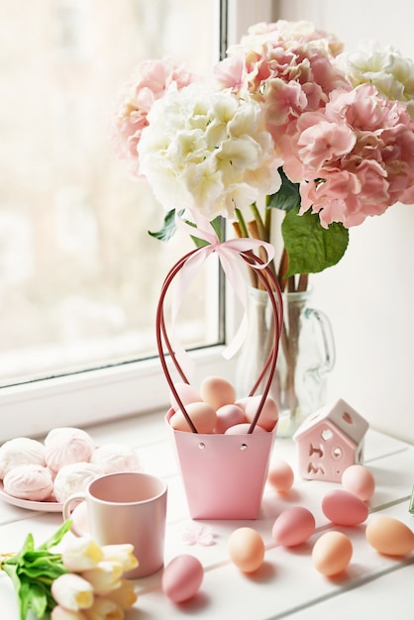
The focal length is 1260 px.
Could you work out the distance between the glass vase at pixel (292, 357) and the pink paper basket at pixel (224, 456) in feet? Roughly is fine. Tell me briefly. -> My estimate is 1 ft.
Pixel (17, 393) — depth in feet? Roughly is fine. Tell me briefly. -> Pixel (17, 393) sits about 6 ft away.
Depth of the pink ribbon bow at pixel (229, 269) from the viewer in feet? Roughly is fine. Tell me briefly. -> Maybe 5 ft.
